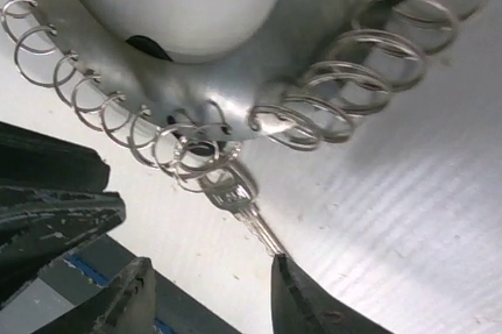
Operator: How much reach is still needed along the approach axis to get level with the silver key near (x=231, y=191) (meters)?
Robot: 0.039 m
